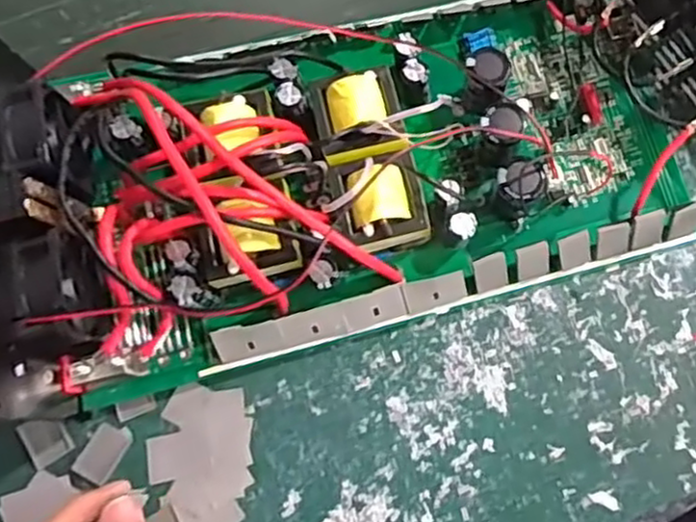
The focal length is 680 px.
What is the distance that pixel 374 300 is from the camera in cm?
36.0

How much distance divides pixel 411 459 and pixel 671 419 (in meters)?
0.14

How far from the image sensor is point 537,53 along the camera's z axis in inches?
15.32

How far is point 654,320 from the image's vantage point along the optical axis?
0.36 meters

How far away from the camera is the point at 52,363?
0.36m

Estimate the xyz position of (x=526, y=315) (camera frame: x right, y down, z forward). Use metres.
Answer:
(0.099, 0.030, 0.366)

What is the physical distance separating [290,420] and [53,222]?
14.8 centimetres

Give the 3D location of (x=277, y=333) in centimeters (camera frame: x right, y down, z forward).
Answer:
(-3.2, 3.5, 35.9)

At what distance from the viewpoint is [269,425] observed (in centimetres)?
37.5

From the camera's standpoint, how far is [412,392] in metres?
0.37

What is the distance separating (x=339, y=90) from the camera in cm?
36.1

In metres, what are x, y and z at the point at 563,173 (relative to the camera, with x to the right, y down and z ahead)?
(0.123, -0.049, 0.367)

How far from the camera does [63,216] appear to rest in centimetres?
35.8

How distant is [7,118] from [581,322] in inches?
11.93

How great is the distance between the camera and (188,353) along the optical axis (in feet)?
1.23

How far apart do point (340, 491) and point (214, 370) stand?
0.292 feet

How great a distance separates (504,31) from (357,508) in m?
0.28

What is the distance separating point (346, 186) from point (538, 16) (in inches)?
6.46
